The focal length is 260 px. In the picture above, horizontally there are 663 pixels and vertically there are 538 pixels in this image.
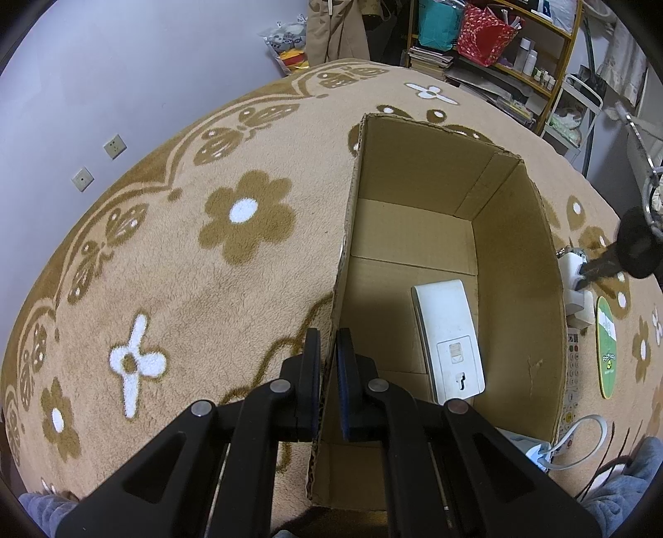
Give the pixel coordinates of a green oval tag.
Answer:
(607, 348)

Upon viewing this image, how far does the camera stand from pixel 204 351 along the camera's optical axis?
0.675 feet

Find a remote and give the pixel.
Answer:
[573, 373]

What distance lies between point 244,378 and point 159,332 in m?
0.10

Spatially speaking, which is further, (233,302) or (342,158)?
(342,158)

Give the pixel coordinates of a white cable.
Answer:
(580, 443)

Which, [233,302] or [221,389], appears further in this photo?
[233,302]

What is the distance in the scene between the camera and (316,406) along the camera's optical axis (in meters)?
0.07

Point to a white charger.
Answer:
(572, 275)

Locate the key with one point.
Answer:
(634, 248)

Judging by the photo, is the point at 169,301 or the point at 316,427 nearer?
the point at 316,427

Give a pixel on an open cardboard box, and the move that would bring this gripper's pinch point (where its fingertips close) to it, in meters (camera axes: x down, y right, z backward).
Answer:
[518, 265], offset (-0.039, 0.153, -0.033)

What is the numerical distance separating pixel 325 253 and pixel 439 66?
115.2 centimetres

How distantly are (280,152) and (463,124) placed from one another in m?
0.31

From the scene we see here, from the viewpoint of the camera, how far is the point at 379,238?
245 millimetres

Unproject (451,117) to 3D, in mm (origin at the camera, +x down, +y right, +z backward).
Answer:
(-263, 212, -343)

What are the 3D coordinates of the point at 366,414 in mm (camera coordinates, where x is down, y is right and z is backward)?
(45, 12, -70)

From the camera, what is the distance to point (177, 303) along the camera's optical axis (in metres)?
0.23

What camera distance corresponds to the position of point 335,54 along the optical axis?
0.89 meters

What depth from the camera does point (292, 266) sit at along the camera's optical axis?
0.778 ft

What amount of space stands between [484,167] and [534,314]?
130 mm

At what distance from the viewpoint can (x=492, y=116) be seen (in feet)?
1.21

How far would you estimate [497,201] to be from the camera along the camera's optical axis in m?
0.20
